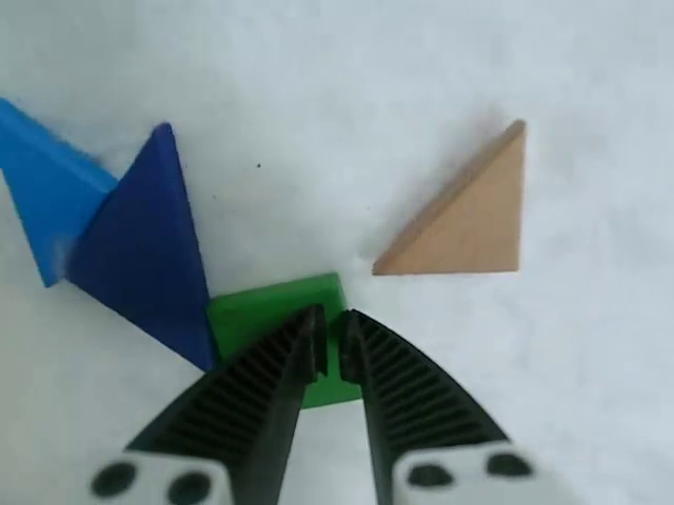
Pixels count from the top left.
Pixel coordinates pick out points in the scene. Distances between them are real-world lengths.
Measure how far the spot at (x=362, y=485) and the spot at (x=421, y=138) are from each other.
approx. 10.5cm

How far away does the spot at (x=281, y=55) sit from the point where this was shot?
approx. 10.0cm

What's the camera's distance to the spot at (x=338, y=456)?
approx. 14.1cm

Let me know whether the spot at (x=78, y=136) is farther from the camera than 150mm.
no

